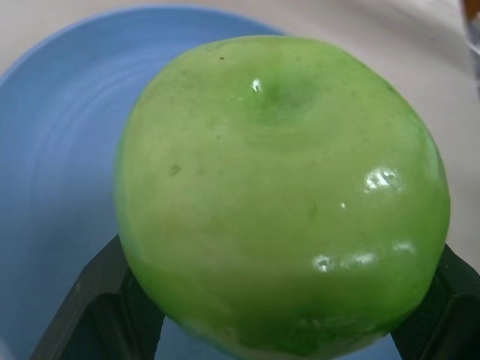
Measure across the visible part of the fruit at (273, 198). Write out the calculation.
True size ~ 7.2 cm
Edge pixels: (115, 198), (449, 198)
Size in the image = 449 - 115 = 334 px
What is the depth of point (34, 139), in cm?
11.7
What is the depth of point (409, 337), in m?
0.068
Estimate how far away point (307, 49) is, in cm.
6.6
